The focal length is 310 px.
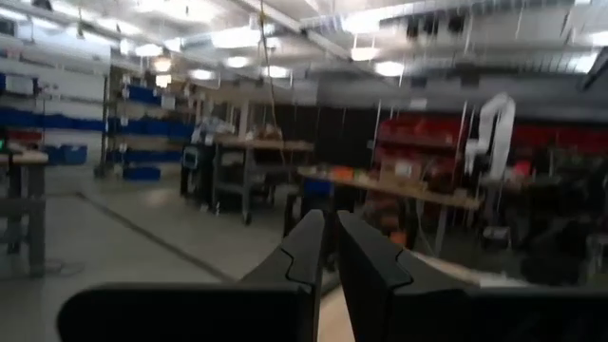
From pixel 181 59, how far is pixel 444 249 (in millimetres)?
5304

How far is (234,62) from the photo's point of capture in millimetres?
5506

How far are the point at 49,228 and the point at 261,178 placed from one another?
7.576 feet

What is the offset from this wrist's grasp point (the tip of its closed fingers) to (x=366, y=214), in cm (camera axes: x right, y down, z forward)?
(60.8, 39.0, 304.8)

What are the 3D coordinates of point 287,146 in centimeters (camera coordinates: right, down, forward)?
(-25.8, -38.3, 429.5)

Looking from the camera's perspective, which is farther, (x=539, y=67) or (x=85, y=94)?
(x=85, y=94)

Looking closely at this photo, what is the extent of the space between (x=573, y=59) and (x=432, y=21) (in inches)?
66.67

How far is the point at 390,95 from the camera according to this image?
478.0 centimetres

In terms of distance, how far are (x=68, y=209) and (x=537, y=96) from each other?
234.07 inches

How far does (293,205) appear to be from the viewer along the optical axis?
3.52m

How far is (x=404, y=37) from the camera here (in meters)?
4.15

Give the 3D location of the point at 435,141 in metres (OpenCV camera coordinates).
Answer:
(1.649, -0.422, 3.901)

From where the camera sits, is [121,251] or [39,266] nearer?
[39,266]

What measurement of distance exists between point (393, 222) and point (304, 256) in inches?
115.47

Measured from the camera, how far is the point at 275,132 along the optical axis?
4317mm

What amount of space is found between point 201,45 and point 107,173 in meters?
2.83

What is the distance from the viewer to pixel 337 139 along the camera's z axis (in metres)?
4.56

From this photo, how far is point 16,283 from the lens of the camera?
2058 millimetres

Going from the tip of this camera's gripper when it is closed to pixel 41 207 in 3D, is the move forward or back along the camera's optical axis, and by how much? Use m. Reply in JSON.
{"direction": "forward", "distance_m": 2.053}

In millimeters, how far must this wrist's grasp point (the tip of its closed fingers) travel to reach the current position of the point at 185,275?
2666

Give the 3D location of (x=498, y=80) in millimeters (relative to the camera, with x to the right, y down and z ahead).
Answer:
(2564, -1253, 4062)

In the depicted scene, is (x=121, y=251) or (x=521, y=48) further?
(x=521, y=48)

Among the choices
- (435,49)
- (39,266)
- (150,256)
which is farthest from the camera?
(435,49)

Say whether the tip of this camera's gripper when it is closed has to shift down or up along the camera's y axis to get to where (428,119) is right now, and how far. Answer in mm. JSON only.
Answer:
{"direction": "up", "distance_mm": 730}

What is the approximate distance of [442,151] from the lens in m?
3.89

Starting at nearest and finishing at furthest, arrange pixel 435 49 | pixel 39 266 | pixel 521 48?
1. pixel 39 266
2. pixel 521 48
3. pixel 435 49

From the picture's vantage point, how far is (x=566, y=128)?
3.68 m
